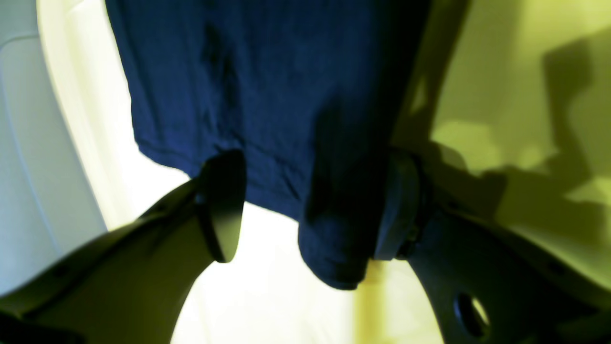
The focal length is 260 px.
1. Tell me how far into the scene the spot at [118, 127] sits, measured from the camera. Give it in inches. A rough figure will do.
Around 13 inches.
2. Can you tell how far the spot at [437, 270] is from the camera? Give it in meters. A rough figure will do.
0.08 meters or so.
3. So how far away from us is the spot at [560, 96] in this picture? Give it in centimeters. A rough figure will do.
That's 7 centimeters.
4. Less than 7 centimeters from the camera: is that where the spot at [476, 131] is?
no
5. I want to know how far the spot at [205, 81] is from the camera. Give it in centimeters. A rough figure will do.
Approximately 16 centimeters.
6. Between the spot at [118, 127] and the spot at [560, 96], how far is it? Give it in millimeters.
I'd say 418 millimeters.
